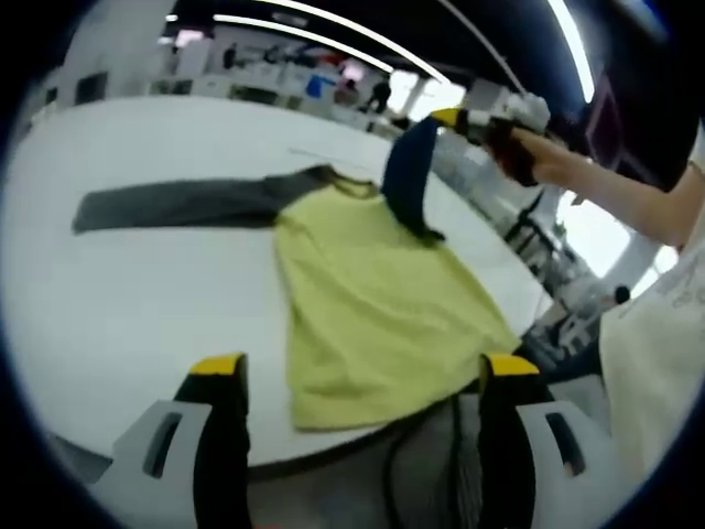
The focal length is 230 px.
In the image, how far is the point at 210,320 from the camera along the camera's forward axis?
16.1 cm

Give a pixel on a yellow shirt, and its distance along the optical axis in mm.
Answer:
(375, 298), 263 mm

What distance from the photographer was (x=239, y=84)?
5.035ft

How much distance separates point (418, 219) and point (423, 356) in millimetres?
251

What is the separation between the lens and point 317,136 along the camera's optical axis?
71.2 cm

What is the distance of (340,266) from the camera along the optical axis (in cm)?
27.6

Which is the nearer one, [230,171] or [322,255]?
[322,255]

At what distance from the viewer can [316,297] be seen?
0.226 m

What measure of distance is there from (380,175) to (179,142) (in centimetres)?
53.4

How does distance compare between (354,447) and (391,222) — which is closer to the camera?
(354,447)

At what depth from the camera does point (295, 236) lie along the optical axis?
0.276 meters

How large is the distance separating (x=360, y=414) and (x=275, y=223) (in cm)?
23.9

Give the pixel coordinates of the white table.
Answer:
[132,298]

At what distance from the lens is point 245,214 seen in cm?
26.7

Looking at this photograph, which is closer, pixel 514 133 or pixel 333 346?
pixel 333 346

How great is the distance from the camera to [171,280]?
16.3cm

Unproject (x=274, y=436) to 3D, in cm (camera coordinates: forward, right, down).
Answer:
(11.9, -6.0, 12.4)

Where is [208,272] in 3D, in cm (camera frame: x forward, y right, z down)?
(19.2, -14.8, 1.5)

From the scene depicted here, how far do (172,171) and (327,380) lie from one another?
0.376 metres
